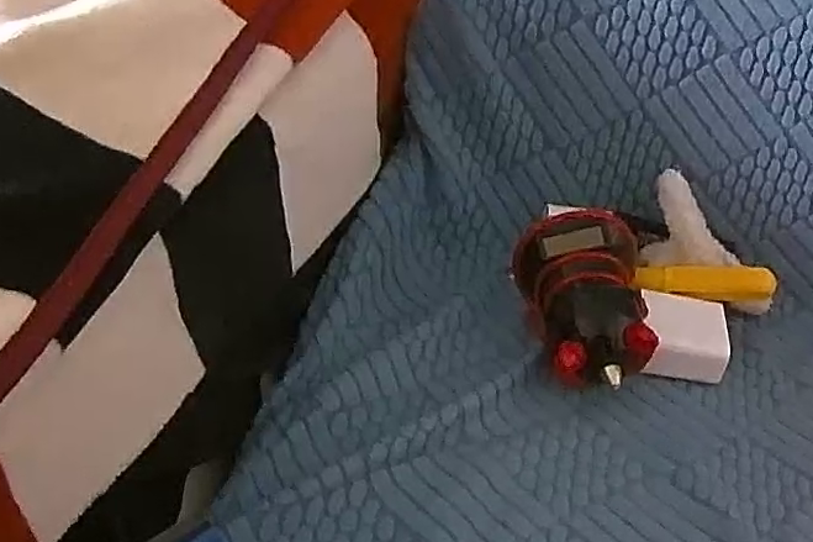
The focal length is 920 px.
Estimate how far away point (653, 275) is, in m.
0.551
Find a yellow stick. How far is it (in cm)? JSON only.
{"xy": [712, 279], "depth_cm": 54.8}
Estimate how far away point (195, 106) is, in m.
0.377
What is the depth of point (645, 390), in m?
0.519
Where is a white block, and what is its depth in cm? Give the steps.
Pixel: (687, 345)
Opposite edges: (677, 379), (690, 298)
Size in pixels = sqrt((690 - 677)^2 + (379 - 298)^2) = 82 px
Actual size: about 5.0 cm
Depth = focal length * actual size / size in pixels = 920 * 5.0 / 82 = 56.1 cm
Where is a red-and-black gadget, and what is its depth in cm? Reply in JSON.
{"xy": [582, 295], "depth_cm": 50.0}
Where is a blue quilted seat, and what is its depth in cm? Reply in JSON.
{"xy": [533, 505], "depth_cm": 44.3}
